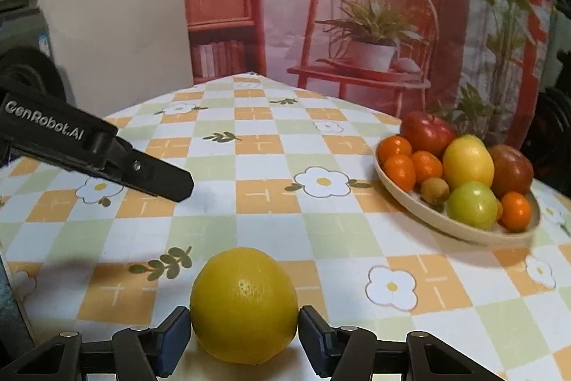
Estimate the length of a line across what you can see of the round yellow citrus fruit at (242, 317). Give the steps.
Physical size ≈ 5.0 cm
Edge pixels: (238, 363), (249, 247)
Apparent size = √((249 - 238)² + (363 - 247)²) = 117 px
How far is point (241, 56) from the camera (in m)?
0.804
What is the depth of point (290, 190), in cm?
29.7
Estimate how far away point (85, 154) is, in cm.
11.0
